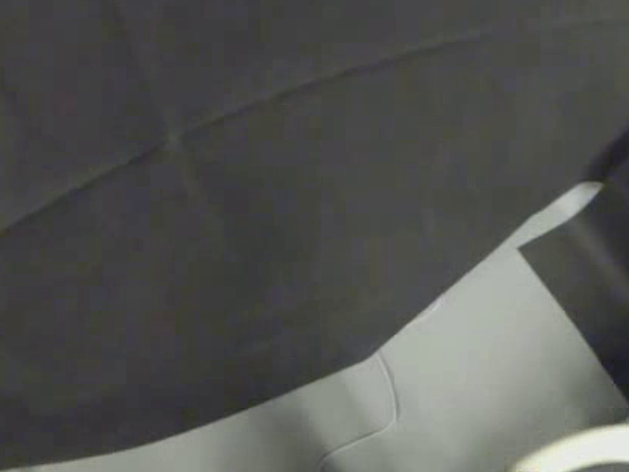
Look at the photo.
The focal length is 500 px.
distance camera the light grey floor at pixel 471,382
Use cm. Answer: 110 centimeters
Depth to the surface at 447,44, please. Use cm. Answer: 40 centimeters
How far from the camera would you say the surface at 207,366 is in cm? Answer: 74 centimeters
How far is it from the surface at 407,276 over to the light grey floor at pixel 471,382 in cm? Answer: 48 centimeters
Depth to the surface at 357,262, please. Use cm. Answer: 69 centimeters
